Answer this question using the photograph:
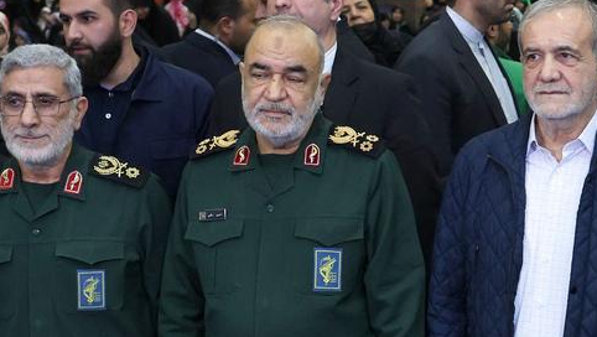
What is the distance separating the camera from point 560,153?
3.65 m

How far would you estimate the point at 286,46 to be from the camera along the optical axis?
3.63m

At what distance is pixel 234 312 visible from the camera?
3.58 m

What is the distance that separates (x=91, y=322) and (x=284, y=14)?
1.34m

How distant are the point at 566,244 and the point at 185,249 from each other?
1.19m

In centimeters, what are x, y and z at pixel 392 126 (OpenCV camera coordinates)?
(34, -15, 425)

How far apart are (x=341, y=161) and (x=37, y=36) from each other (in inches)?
445

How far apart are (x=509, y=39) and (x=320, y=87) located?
5.06 metres

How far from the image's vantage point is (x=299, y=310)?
3.55 m

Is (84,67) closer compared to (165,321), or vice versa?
(165,321)

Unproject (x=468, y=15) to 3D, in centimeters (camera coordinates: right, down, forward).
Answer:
(77, -69, 523)

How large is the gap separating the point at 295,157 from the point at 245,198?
20 cm

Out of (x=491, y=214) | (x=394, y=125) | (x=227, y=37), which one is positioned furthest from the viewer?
(x=227, y=37)

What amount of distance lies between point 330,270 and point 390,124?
858 mm

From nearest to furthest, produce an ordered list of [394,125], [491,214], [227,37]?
[491,214], [394,125], [227,37]

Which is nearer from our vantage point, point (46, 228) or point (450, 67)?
point (46, 228)

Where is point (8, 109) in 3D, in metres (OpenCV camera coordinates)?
(-0.96, -0.19, 3.87)

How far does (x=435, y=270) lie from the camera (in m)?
3.73

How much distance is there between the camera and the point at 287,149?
3733mm

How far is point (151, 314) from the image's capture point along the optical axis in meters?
3.88

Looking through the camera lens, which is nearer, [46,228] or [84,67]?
[46,228]

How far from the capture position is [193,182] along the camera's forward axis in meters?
3.76

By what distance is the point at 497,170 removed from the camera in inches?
144
